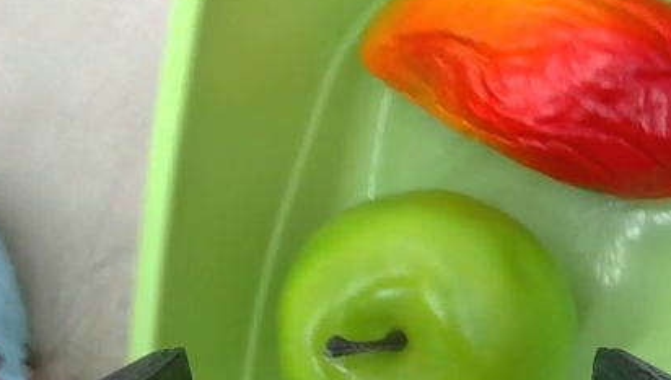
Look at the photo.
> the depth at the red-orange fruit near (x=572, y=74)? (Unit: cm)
It's about 17.2 cm away.
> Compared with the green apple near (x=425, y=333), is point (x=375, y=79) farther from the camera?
Yes.
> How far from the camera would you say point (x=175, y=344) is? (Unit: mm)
About 189 mm.
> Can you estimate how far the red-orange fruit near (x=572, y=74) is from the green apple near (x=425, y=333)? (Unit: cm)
Roughly 7.3 cm in a straight line.
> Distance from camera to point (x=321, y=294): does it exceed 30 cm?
No.
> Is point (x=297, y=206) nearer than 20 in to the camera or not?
Yes.
